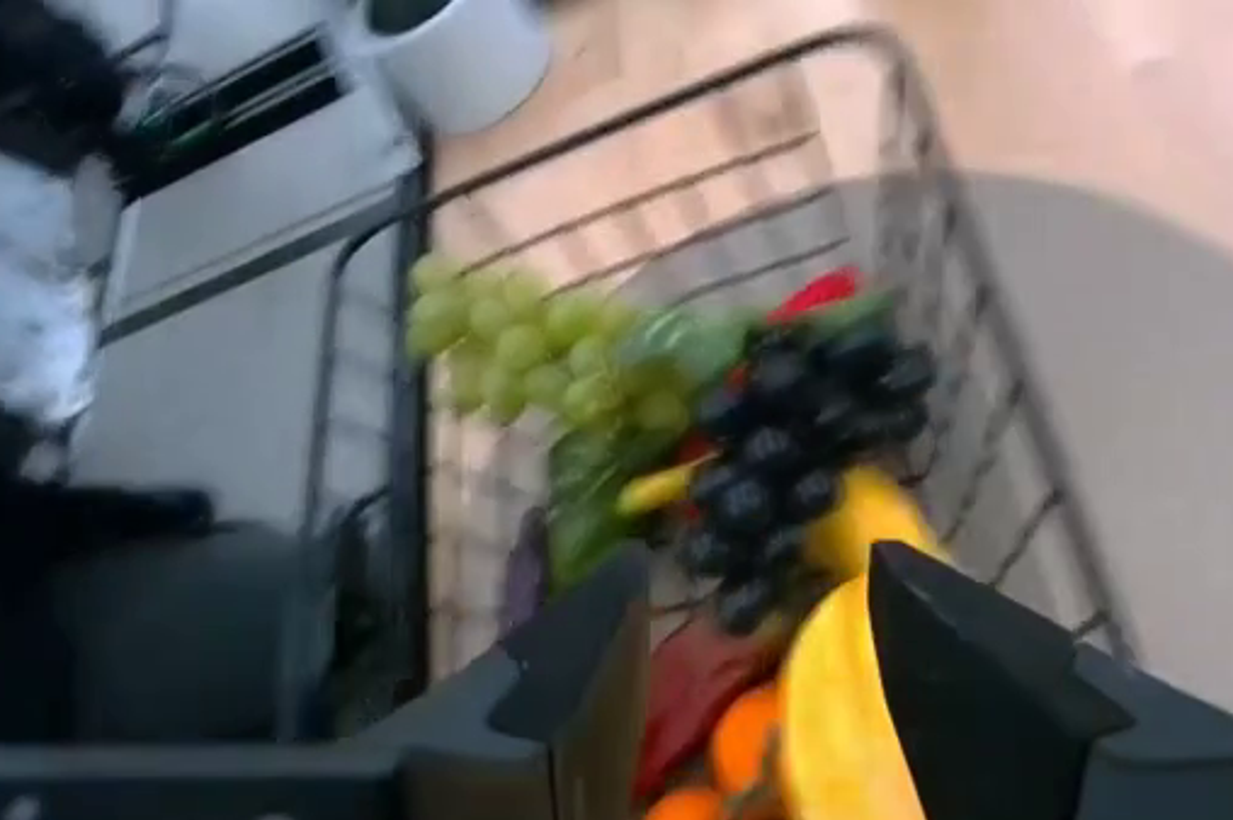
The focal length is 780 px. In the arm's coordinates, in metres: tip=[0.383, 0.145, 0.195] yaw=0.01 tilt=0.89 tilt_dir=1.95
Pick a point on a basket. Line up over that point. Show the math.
Basket: pixel (770, 180)
Going straight down, the gripper lands at: (961, 711)
Error right in the image ≈ -0.060 m
Error up in the image ≈ 0.267 m
Image right, in the arm's axes = (cos(yaw), sin(yaw)) = (cos(0.01), sin(0.01)) = (1.000, 0.010)
Image up, in the arm's axes = (-sin(yaw), cos(yaw)) = (-0.010, 1.000)
Move = error right * image right + error up * image up = -0.060 * (1.000, 0.010) + 0.267 * (-0.010, 1.000) = (-0.063, 0.266) m
New position = tip + move = (0.383, 0.145) + (-0.063, 0.266) = (0.320, 0.411) m
Length of the move = sqrt((-0.063)^2 + 0.266^2) = 0.273 m
Lined up before moving (within 0.02 m)? 0.273 >= 0.02, so no
